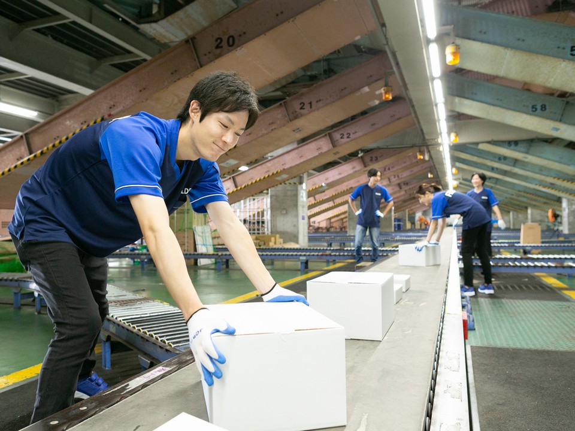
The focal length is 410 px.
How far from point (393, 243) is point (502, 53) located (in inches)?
475

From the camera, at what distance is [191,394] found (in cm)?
150

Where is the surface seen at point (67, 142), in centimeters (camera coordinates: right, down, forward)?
(-86, -29, 161)

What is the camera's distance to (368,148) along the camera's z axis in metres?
14.2

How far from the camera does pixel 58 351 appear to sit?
1.52 meters

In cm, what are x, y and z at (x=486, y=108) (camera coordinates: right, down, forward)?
(448, -240, 920)

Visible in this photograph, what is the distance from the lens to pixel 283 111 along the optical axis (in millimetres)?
8508

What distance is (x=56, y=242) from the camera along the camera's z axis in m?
1.54

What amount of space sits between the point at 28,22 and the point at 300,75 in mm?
5263

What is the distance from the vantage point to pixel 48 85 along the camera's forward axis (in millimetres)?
8164

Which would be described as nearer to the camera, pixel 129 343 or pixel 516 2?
pixel 129 343

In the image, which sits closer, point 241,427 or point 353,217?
point 241,427

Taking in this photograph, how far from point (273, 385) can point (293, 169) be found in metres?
11.1

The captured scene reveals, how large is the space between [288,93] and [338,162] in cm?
1020

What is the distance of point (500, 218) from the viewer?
7789mm

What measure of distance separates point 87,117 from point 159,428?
19.4 feet

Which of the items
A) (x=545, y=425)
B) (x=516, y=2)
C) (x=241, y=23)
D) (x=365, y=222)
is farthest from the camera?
(x=365, y=222)

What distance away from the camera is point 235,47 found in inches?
203

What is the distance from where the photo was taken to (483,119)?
40.7ft

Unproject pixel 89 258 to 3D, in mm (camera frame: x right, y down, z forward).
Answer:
(-888, 192, 1837)

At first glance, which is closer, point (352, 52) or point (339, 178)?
point (352, 52)

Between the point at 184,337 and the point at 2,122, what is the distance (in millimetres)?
8486

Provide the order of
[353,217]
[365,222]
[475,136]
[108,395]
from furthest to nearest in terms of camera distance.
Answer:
[353,217] → [475,136] → [365,222] → [108,395]
